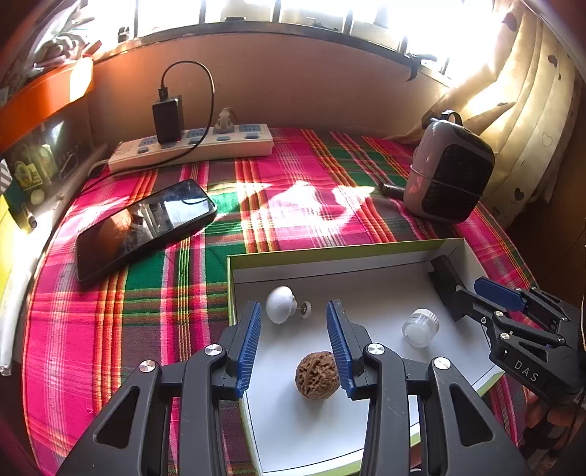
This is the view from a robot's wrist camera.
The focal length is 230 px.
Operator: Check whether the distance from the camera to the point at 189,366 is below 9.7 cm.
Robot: yes
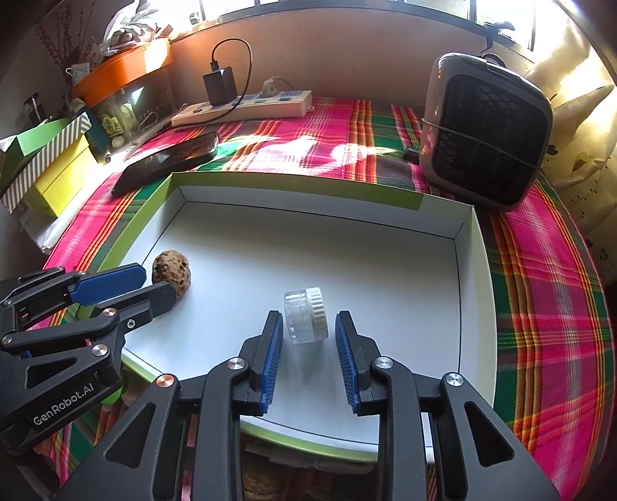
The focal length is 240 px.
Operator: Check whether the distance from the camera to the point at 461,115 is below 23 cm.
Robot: yes
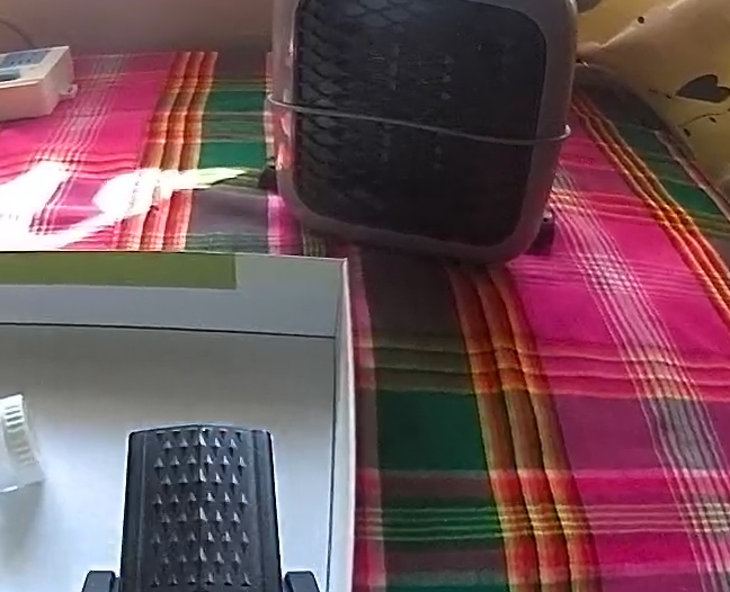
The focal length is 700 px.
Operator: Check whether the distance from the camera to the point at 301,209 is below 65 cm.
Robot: yes
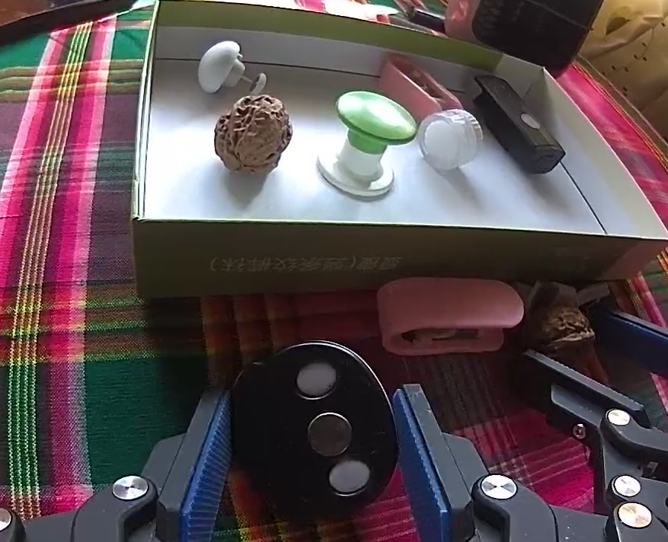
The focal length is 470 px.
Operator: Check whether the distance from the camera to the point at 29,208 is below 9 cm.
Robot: no
